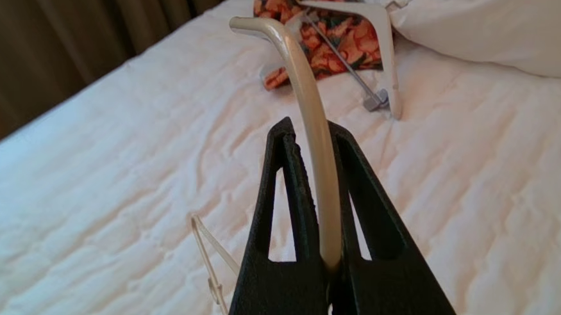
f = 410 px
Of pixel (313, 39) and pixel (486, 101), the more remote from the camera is pixel (313, 39).
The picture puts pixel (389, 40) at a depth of 0.823 metres.
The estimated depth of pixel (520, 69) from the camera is 0.807 metres.
